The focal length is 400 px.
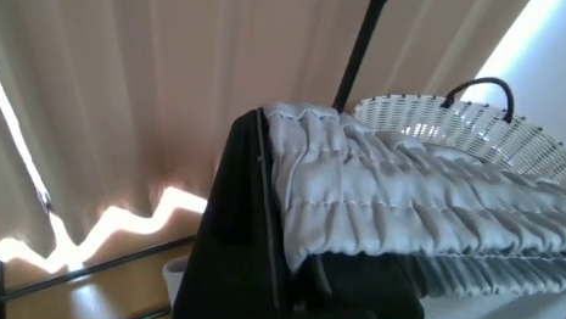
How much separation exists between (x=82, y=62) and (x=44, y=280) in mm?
593

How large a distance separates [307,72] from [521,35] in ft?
2.581

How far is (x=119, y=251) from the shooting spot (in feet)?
3.393

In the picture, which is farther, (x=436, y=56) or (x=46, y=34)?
(x=436, y=56)

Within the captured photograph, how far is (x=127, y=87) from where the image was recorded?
29.08 inches

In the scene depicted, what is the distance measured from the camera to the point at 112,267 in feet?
3.298

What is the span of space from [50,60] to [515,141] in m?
1.014

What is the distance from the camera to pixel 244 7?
30.87 inches

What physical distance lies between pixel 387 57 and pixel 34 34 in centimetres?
86.2

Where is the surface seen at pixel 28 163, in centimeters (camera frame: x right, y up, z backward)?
(-51.4, -0.9, -75.6)

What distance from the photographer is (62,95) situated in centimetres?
71.0

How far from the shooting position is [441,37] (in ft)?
3.835

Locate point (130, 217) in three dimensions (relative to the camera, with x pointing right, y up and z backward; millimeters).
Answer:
(-418, -158, -1064)

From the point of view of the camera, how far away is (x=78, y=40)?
2.129 feet

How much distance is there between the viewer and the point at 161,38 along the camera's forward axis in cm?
73.4

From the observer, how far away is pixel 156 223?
3.613 feet

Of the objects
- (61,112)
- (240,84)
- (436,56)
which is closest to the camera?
(61,112)

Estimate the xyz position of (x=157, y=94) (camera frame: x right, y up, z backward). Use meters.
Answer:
(-0.269, 0.140, -0.826)

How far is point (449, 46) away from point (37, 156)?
3.758ft

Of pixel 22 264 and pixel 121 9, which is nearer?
pixel 121 9

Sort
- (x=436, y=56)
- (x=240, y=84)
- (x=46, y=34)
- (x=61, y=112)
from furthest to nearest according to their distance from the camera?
(x=436, y=56), (x=240, y=84), (x=61, y=112), (x=46, y=34)

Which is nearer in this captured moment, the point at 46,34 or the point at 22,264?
the point at 46,34

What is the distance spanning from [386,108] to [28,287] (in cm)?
96.3
